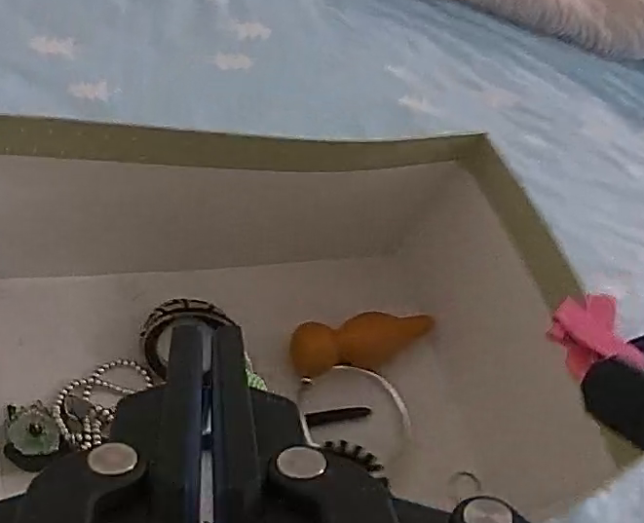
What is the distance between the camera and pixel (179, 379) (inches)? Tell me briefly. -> Seen from the camera, pixel (179, 379) lies at a depth of 4.0 in.
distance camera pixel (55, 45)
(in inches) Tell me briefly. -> Pixel (55, 45) appears at a camera distance of 14.5 in.
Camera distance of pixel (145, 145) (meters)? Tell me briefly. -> The camera sees pixel (145, 145) at a depth of 0.213 m.
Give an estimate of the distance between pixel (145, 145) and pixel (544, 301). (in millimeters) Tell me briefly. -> The direct distance between pixel (145, 145) and pixel (544, 301) works out to 191 mm.
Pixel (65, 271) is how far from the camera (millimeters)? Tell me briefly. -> The range from the camera to pixel (65, 271) is 268 mm.
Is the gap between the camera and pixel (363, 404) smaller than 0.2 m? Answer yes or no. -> no
